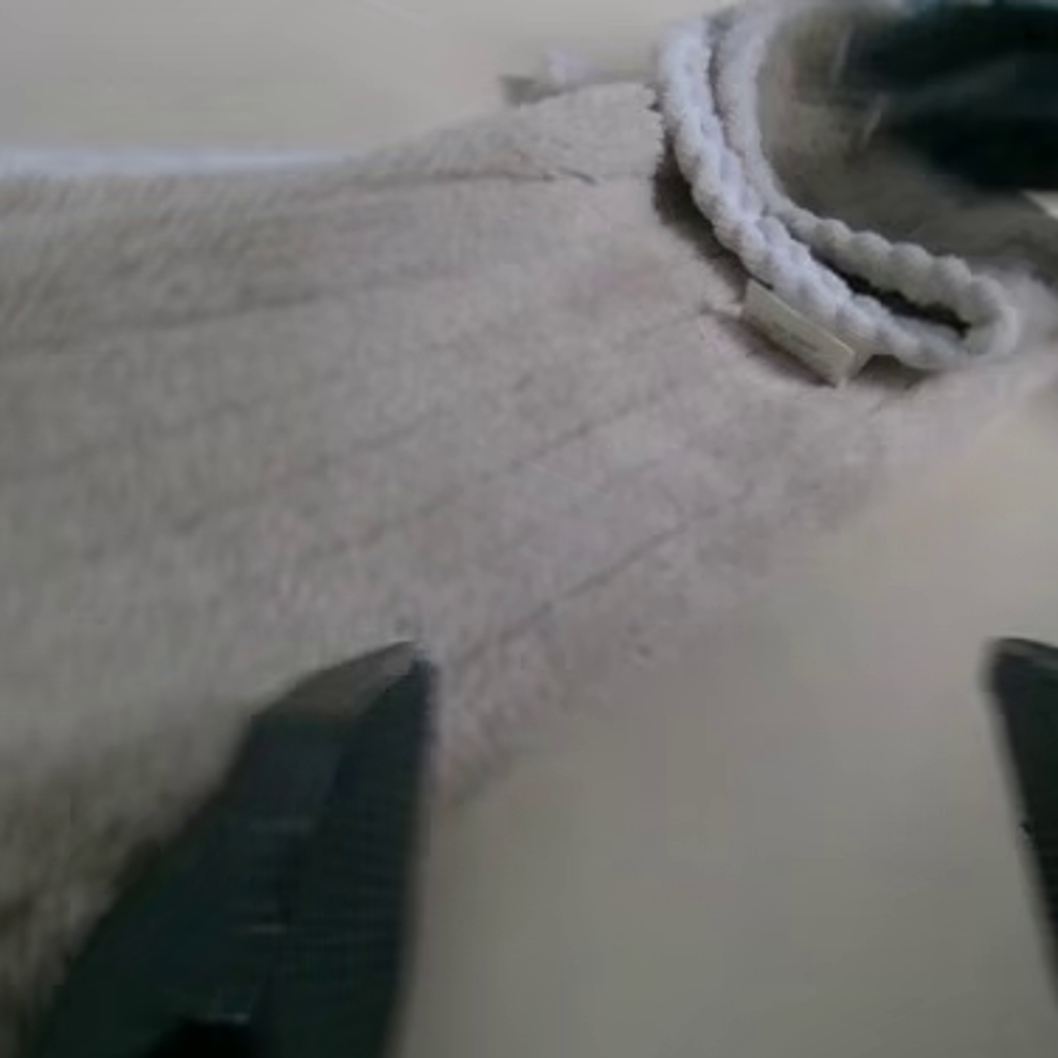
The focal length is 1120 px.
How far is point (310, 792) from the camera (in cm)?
7.0
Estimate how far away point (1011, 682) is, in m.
0.101
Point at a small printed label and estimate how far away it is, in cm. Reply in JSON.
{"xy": [769, 313], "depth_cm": 20.4}
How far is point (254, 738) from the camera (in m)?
0.077
